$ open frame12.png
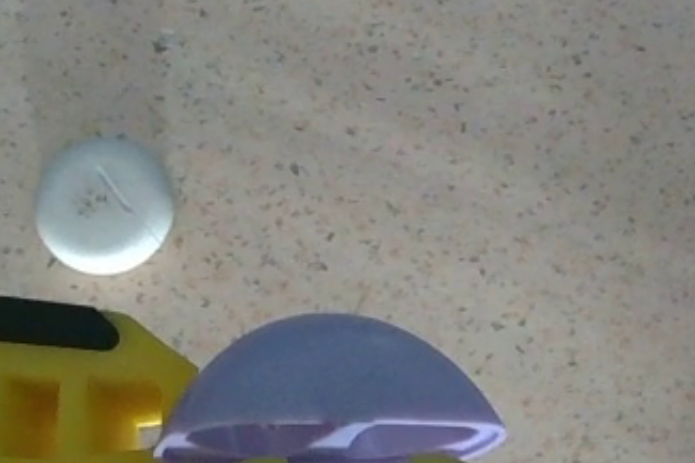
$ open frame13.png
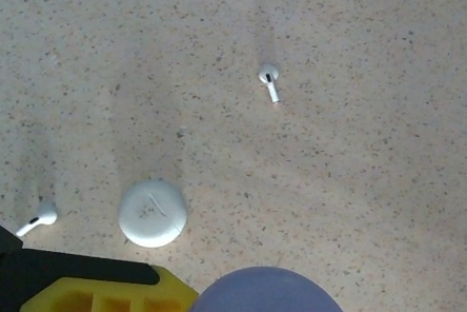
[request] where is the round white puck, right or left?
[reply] left
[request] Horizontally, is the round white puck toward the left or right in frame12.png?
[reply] left
